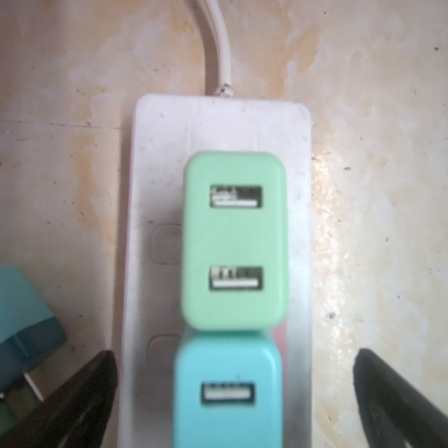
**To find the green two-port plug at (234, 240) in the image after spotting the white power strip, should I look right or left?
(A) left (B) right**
B

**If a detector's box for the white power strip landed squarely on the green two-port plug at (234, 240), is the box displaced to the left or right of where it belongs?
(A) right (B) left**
A

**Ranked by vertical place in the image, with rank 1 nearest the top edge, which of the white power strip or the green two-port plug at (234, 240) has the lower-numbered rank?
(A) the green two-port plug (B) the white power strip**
B

